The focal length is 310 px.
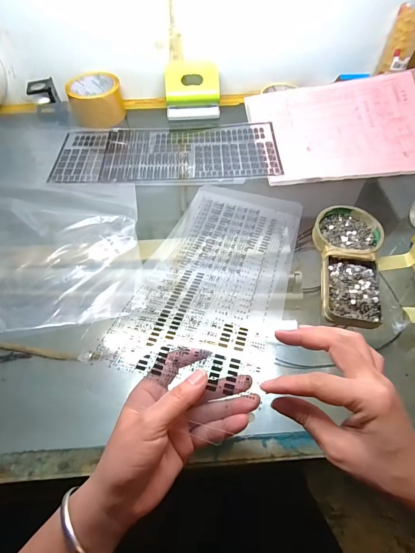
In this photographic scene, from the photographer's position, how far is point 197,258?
39.3cm

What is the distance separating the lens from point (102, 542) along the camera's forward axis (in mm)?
231

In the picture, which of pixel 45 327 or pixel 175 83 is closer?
pixel 45 327

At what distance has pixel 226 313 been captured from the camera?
1.049ft

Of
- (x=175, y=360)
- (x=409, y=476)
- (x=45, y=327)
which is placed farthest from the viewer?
(x=45, y=327)

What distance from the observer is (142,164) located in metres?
0.520

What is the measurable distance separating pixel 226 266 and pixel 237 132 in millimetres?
308

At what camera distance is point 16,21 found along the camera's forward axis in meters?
0.534

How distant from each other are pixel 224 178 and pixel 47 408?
18.25 inches

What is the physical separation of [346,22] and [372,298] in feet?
1.702

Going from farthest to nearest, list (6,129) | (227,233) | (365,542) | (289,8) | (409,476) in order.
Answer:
(365,542)
(6,129)
(289,8)
(227,233)
(409,476)

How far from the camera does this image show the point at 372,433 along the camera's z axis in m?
0.214

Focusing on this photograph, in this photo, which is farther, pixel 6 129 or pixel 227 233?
pixel 6 129

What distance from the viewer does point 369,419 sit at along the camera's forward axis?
21.3cm

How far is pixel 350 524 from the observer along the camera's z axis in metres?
0.876

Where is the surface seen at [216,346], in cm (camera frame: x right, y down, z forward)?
(0.9, 6.4, 28.9)

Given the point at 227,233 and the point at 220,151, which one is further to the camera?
the point at 220,151

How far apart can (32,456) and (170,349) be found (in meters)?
0.160

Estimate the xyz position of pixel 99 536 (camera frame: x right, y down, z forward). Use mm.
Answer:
(-78, 189, 229)

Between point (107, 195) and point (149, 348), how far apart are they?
0.279 metres

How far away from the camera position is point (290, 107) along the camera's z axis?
579mm

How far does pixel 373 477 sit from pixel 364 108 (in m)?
0.598

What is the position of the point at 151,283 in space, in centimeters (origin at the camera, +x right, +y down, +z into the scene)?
(-6.2, 0.8, 35.4)
